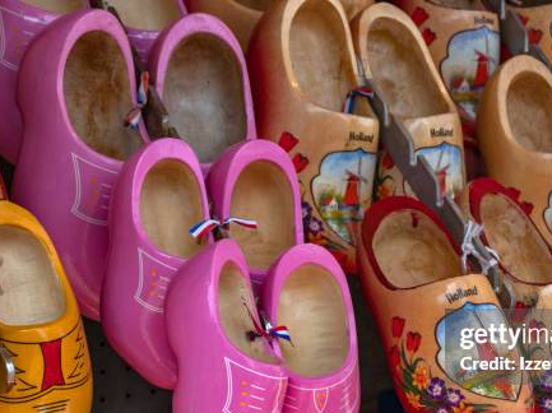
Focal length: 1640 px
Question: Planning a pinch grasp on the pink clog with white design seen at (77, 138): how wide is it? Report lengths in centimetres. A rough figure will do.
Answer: 9cm.

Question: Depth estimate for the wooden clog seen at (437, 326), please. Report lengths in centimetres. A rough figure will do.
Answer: 136cm.

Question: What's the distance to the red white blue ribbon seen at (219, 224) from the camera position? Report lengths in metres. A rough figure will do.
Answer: 1.26m.

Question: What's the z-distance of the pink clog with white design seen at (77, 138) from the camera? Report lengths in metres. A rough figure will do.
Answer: 1.23m.

